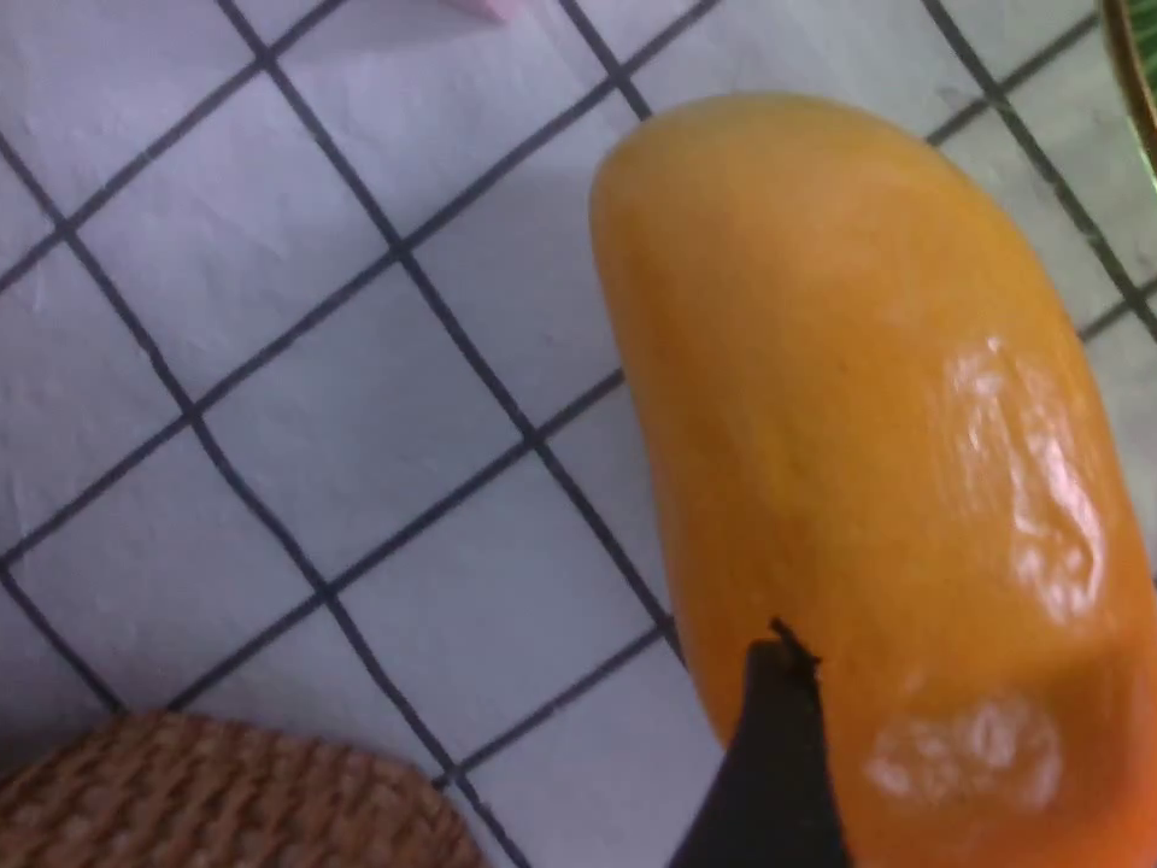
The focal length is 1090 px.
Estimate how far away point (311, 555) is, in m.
0.203
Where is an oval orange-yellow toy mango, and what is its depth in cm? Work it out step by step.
Position in the image: (877, 457)
Edges: (658, 516), (1116, 459)
Span in pixels = sqrt((1116 - 658)^2 + (516 - 459)^2) = 462 px
Real span: about 5.7 cm
Distance = focal length * real span / span in pixels = 1090 * 5.7 / 462 = 13.4 cm
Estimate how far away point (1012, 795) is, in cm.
13.2
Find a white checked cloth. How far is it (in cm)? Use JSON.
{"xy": [359, 422], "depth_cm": 20.1}
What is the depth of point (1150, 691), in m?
0.132
